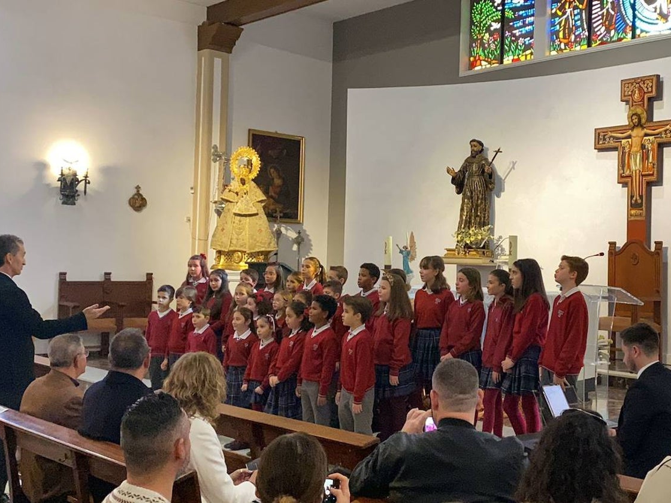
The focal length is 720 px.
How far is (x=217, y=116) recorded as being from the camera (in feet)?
37.7

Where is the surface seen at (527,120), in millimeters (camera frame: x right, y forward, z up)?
(2679, 10061, 1835)

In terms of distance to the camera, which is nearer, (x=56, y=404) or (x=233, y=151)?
(x=56, y=404)

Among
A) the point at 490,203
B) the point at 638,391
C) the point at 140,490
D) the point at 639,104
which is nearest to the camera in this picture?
the point at 140,490

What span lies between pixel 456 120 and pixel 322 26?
3876 mm

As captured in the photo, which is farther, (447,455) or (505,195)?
(505,195)

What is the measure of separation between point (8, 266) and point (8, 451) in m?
1.12

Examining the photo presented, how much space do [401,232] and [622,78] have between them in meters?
3.85

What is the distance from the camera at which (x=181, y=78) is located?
1116 centimetres

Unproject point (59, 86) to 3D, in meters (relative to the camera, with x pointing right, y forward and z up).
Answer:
(-3.79, 9.88, 2.27)

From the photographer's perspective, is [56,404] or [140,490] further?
[56,404]

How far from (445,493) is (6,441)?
206 cm

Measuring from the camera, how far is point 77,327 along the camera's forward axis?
12.7 ft

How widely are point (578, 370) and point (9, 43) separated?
326 inches

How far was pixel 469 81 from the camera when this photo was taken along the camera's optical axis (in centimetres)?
1136

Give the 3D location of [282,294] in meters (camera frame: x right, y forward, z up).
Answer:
(-0.43, 5.79, -0.35)

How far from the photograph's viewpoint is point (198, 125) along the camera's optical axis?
37.2 feet

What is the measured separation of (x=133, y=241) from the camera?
1070 centimetres

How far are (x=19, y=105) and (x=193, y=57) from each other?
9.39 feet

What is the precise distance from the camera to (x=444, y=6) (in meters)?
11.7

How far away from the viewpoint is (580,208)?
9.48 m

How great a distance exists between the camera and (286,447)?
5.87 ft

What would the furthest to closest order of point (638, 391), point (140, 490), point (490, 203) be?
point (490, 203) → point (638, 391) → point (140, 490)
